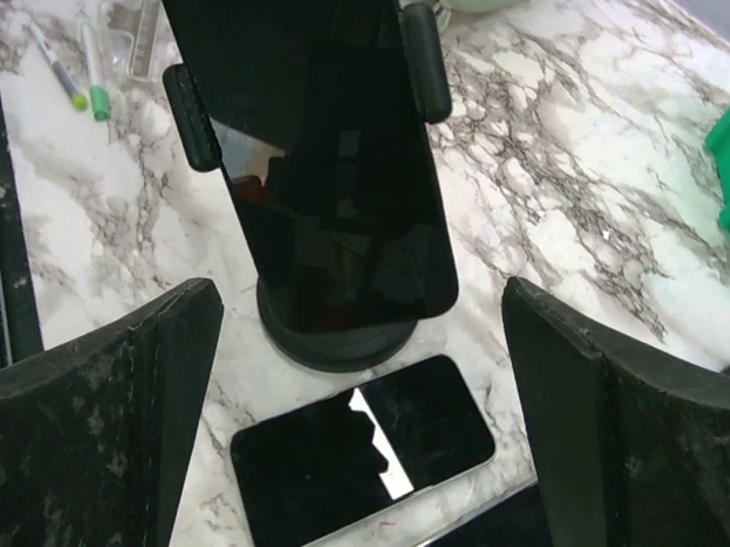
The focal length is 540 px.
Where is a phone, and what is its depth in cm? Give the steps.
Position in the image: (324, 465)
Edges: (244, 500), (474, 403)
Span in pixels = √((474 − 244)² + (500 − 403)²) = 250 px
Real span ≈ 14.2 cm
Distance = focal length × real span / span in pixels = 540 × 14.2 / 250 = 30.7 cm
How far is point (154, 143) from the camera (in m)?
0.434
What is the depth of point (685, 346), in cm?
37.4
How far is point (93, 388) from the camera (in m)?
0.084
